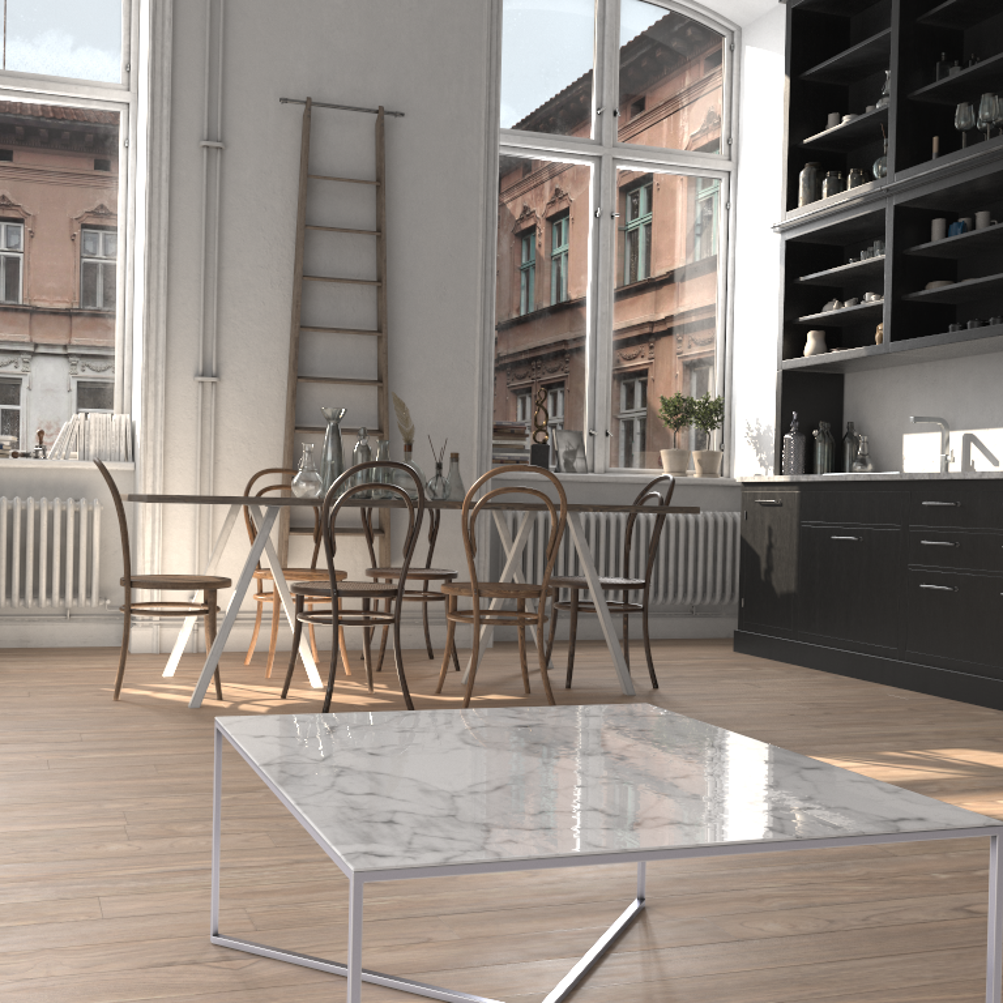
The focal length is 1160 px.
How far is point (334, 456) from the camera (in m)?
4.886
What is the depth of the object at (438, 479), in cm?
495.1
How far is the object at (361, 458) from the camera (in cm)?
486.5
